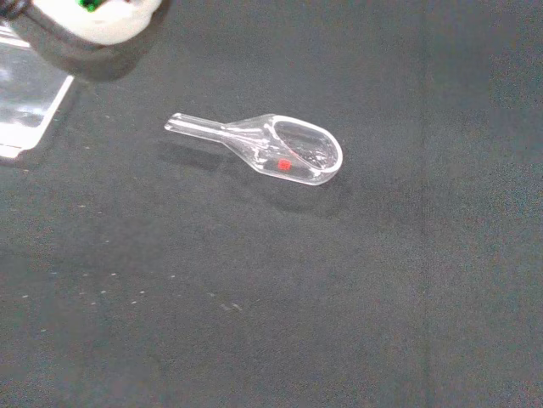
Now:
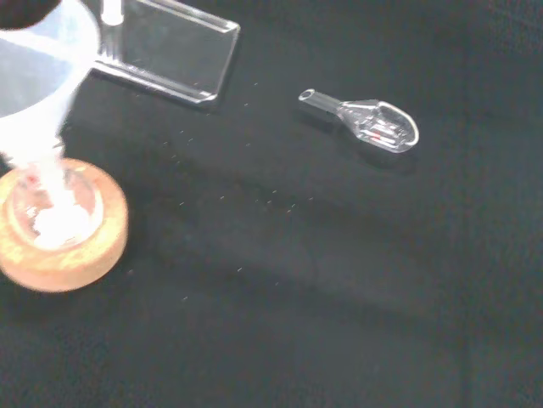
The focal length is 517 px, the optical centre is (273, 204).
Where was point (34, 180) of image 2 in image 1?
out of view
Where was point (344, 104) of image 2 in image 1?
[229, 126]
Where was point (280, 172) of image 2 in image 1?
[127, 241]
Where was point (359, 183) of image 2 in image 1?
[254, 238]
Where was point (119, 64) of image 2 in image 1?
out of view
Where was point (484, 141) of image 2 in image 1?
[453, 149]
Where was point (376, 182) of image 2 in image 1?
[282, 233]
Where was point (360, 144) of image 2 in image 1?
[260, 180]
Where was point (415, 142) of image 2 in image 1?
[338, 166]
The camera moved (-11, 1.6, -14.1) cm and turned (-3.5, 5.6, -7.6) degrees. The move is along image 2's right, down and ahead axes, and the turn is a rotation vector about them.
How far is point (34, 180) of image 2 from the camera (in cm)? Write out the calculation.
In image 1: out of view, so can't triangulate
Depth by eye: about 26.9 cm
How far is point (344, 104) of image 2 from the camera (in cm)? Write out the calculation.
In image 1: (229, 126)
Lens distortion: small
With the camera's turn undone = (229, 126) rotated by (3.5, -5.6, 7.6) degrees = (190, 84)
Shift in x = 190 - 344 = -154 px
Pixels from centre = 190 - 273 = -83 px
Depth = (focal length * move right - pixels from centre * move ahead) / shift = (517 * (-11) - (-83) * (-14.1)) / (-154) = (-5687 - 1170.3) / (-154) = -6857.3 / (-154) = 44.5 cm
